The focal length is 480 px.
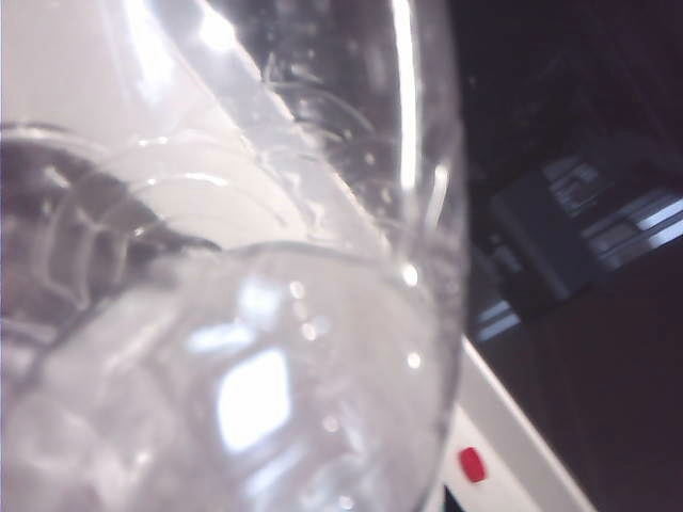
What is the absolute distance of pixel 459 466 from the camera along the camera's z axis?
50.8 centimetres

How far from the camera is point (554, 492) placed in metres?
0.620
